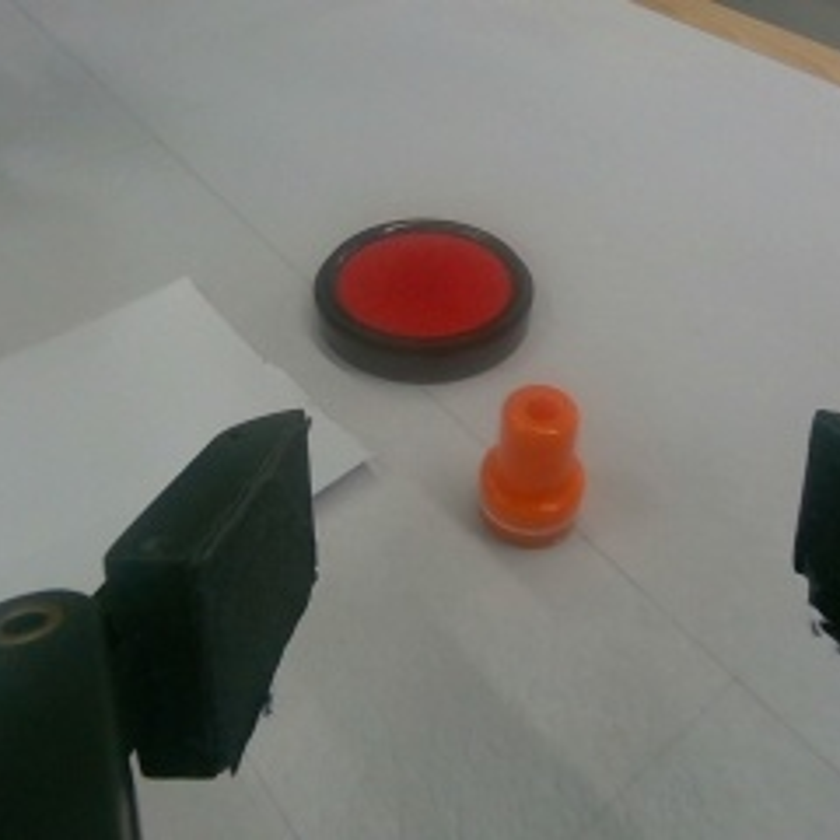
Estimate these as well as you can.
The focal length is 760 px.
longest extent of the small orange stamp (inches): 1.5
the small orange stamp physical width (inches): 0.9
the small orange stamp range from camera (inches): 6.9
